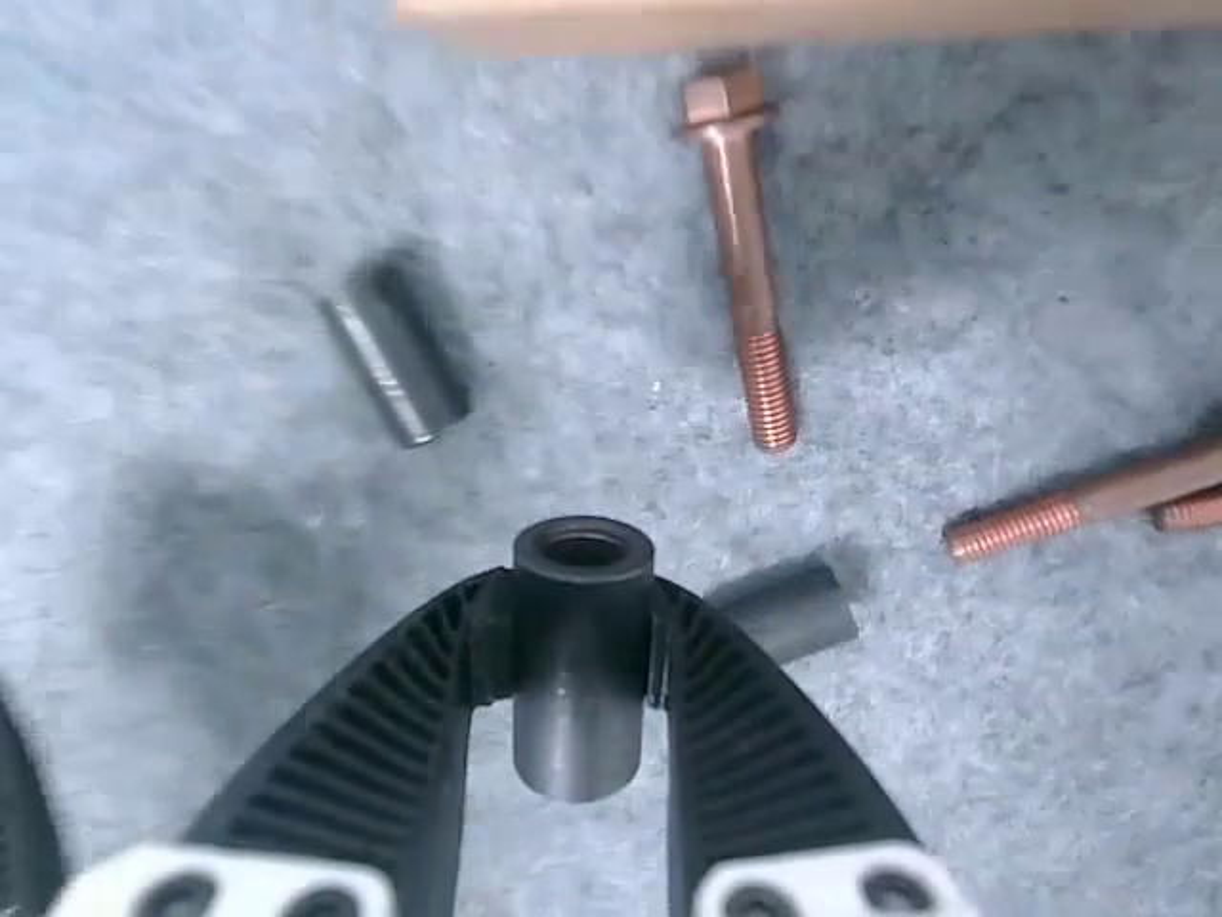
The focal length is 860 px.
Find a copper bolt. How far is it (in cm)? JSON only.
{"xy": [728, 109], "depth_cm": 15.1}
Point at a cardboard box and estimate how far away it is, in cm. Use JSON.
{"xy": [506, 27], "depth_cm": 10.5}
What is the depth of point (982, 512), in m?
0.196
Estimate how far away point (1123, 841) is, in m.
0.229
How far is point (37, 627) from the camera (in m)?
0.216
